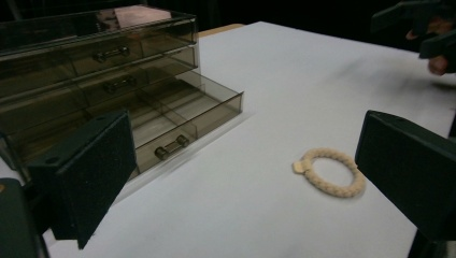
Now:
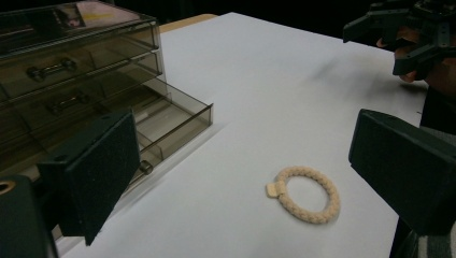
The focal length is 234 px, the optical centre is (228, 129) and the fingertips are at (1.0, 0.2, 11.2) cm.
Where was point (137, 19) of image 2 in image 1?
[178, 17]
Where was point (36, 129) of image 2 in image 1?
[92, 105]
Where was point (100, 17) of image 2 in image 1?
[147, 16]
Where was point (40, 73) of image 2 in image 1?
[102, 56]
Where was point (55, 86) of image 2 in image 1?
[109, 70]
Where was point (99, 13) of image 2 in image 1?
[145, 14]
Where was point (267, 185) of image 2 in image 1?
[293, 163]
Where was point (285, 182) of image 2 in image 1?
[311, 162]
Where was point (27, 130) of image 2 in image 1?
[84, 106]
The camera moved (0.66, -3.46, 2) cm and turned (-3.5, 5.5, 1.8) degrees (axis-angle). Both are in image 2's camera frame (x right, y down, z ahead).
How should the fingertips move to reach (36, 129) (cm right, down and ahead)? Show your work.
In image 1: (92, 105)
Lens distortion: small
Without the rotation = (92, 105) rotated by (3.5, -5.5, -1.8) degrees = (58, 93)
Shift in y = 93 − 129 = -36 px
Pixels from centre = 93 − 129 = -36 px
Depth = (focal length × move down − pixels from centre × move ahead) ÷ shift = (234 × (-3.46) − (-36) × 2) ÷ (-36) = (-809.64 − (-72)) ÷ (-36) = -737.64 ÷ (-36) = 20.5 cm
Right of the camera ≈ -17.0 cm
Down from the camera ≈ 0.0 cm
From the fingertips = (right, down, depth) − fingertips = (-17.0, 0.0, 20.5) − (1.0, 0.2, 11.2) = (-18.0, -0.2, 9.3) cm
Would closing now pinch that exact spot? no
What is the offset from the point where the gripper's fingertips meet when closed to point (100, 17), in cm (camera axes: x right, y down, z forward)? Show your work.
In image 1: (147, 16)
Lens distortion: small
Without the rotation = (147, 16) rotated by (3.5, -5.5, -1.8) degrees = (114, -4)
Shift in y = -4 − 17 = -21 px
Pixels from centre = -4 − 129 = -133 px
Depth = (focal length × move down − pixels from centre × move ahead) ÷ shift = (234 × (-3.46) − (-133) × 2) ÷ (-21) = (-809.64 − (-266)) ÷ (-21) = -543.64 ÷ (-21) = 25.9 cm
Right of the camera ≈ -14.3 cm
Down from the camera ≈ -12.5 cm
From the fingertips = (right, down, depth) − fingertips = (-14.3, -12.5, 25.9) − (1.0, 0.2, 11.2) = (-15.3, -12.7, 14.7) cm
Would closing now pinch that exact spot? no
